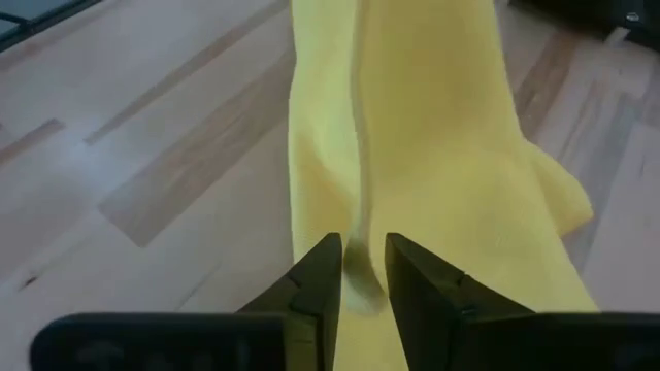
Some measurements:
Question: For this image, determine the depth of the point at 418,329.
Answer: roughly 0.078m

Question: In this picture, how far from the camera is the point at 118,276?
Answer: roughly 0.190m

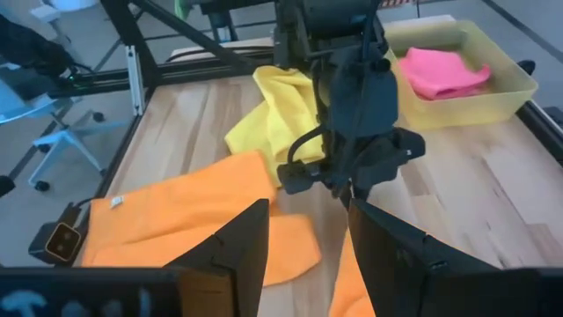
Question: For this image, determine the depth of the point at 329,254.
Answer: roughly 0.376m

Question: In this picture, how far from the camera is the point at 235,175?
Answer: roughly 0.470m

